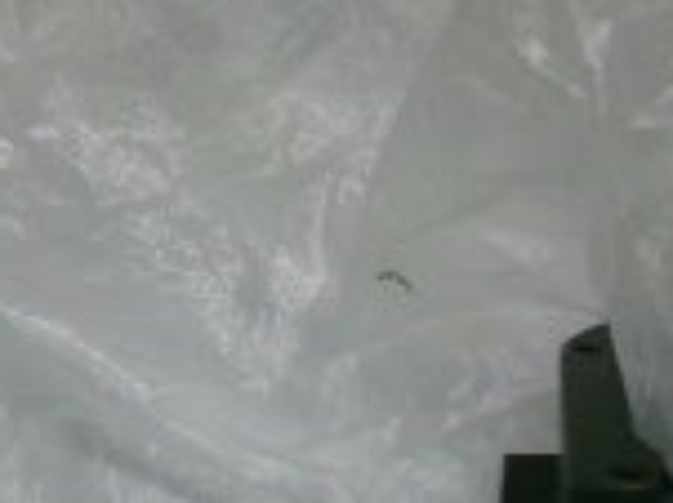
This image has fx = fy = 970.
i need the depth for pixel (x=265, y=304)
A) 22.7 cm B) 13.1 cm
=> B)
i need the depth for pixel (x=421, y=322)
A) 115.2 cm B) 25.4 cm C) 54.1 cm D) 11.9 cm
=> D)
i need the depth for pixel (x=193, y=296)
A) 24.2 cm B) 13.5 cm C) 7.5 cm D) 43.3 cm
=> B)
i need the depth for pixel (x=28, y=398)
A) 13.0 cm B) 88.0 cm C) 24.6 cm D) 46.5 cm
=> A)
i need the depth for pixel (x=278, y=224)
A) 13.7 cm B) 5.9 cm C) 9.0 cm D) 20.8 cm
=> A)
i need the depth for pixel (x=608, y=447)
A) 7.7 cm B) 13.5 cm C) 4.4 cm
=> A)
